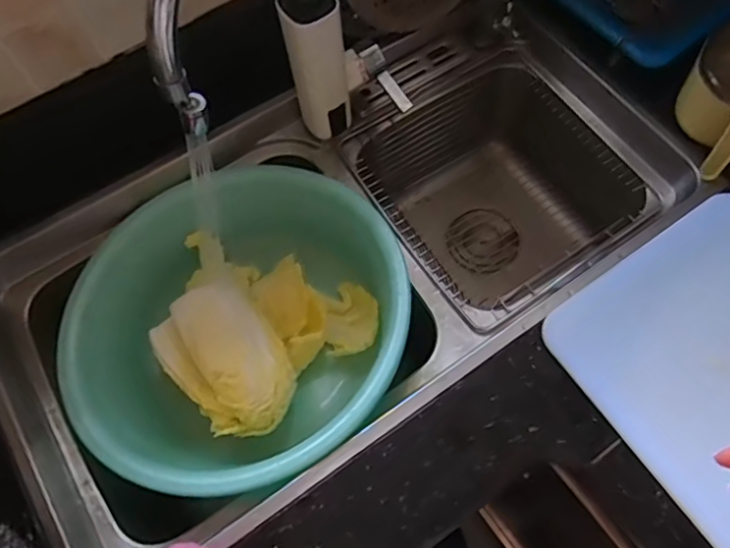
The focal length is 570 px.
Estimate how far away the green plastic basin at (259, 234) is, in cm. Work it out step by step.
Edges: (58, 332), (408, 330)
Physical span: about 40.9 cm
Span in pixels = sqrt((408 - 58)^2 + (332 - 330)^2) = 350 px
Depth = focal length * physical span / span in pixels = 570 * 40.9 / 350 = 66.6 cm
